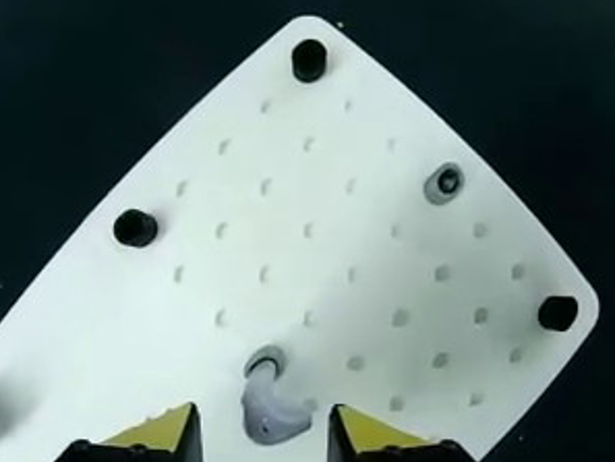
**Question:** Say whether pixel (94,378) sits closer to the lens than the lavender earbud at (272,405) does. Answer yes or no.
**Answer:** no

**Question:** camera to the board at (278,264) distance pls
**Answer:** 5.5in

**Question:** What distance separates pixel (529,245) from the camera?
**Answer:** 5.5in

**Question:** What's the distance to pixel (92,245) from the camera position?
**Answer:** 5.5in

